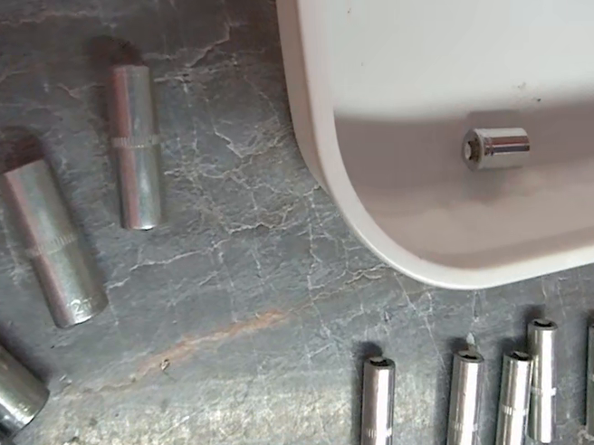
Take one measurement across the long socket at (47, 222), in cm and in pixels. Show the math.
Physical size ≈ 4.7 cm
Opposite edges: (26, 165), (85, 320)
Size in the image = √((85 − 26)² + (320 − 165)²) = 166 px
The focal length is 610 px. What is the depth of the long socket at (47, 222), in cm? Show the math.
Distance from the camera = focal length × physical size / size in the image = 610 × 4.7 / 166 = 17.3 cm
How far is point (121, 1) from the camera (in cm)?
19.5
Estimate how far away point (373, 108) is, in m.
0.22
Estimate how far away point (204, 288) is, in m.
0.21
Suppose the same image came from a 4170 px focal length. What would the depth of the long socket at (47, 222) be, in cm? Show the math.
Distance from the camera = focal length × physical size / size in the image = 4170 × 4.7 / 166 = 118.1 cm
